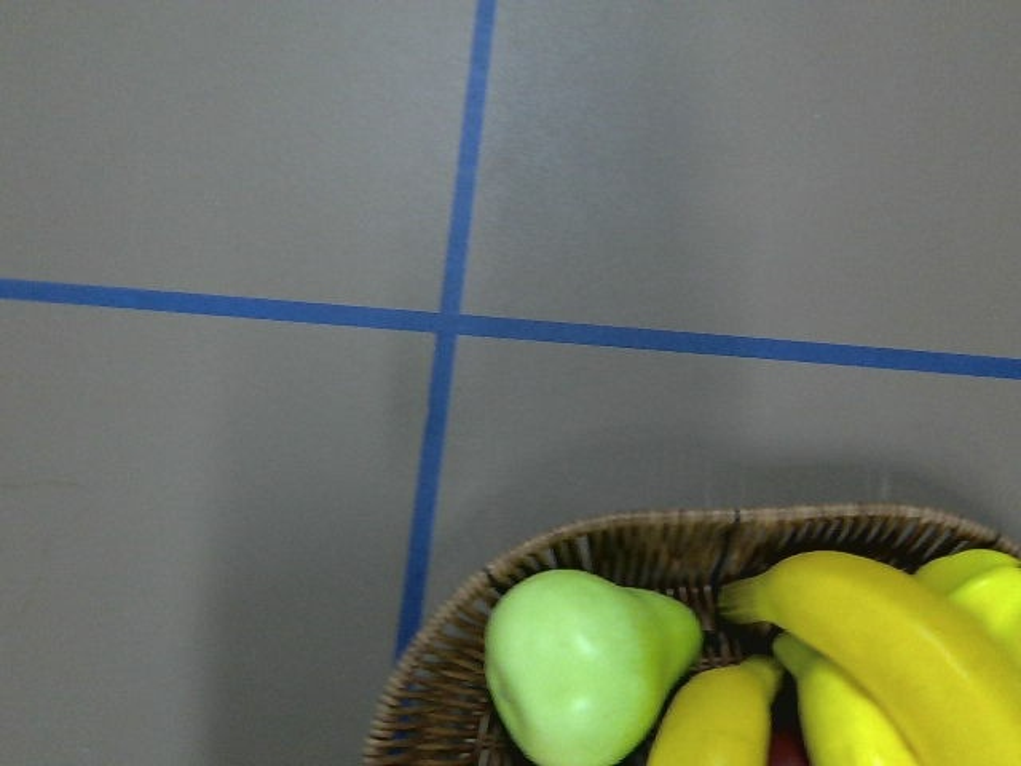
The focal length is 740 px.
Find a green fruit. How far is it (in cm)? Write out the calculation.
Position in the image: (586, 653)
Endpoints: (486, 646), (664, 698)
Size in pixels = sqrt((664 - 486)**2 + (698 - 646)**2) = 185 px
Physical size ~ 6.7 cm
Distance from the camera = focal length * physical size / size in pixels = 740 * 6.7 / 185 = 26.8 cm
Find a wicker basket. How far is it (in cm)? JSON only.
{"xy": [434, 710], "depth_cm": 30.3}
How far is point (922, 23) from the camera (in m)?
0.384
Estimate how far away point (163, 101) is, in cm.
37.0
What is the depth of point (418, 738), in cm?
29.9
